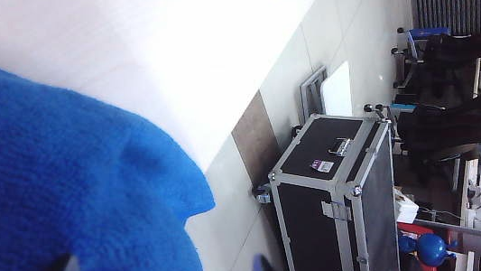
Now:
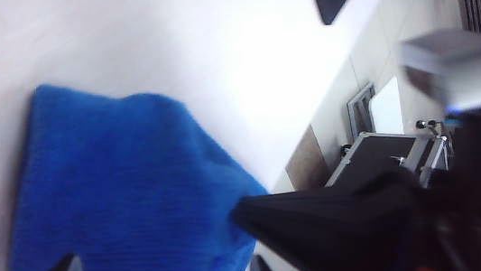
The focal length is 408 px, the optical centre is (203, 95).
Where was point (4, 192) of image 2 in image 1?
out of view
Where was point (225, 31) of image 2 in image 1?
out of view
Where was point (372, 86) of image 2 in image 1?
[324, 69]
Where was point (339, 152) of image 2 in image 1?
[291, 132]
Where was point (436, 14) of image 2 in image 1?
[388, 1]
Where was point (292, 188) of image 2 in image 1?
[243, 166]
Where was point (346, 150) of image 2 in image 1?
[298, 131]
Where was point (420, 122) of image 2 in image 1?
[367, 106]
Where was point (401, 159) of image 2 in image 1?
[347, 140]
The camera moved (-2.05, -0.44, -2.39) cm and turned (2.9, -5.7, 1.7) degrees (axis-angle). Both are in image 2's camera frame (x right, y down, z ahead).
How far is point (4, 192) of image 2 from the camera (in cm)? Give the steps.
Same point in image 1: out of view, so can't triangulate
Depth by eye: about 17.0 cm
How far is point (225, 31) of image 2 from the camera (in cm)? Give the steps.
Same point in image 1: out of view, so can't triangulate
Depth by eye: about 28.0 cm
